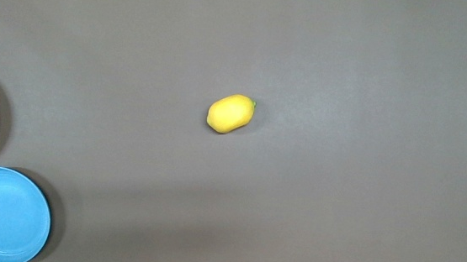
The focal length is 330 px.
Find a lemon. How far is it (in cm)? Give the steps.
Location: (232, 111)
Endpoints: (207, 123), (255, 102)
Span in the image = √((255 − 207)² + (123 − 102)²) = 52 px
Physical span ≈ 9.3 cm
Distance = focal length × physical span ÷ span in the image = 330 × 9.3 ÷ 52 = 59.0 cm
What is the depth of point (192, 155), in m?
0.63
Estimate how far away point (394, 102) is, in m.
0.61
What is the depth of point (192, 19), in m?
0.60
